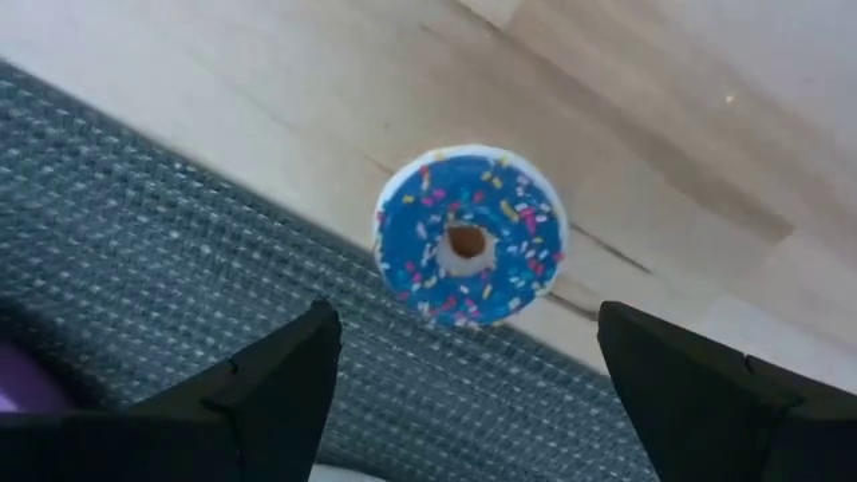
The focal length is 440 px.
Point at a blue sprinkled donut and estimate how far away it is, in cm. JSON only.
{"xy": [472, 188], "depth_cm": 10.3}
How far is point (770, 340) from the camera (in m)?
0.12
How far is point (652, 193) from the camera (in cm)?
11.2
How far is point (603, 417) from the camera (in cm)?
14.4
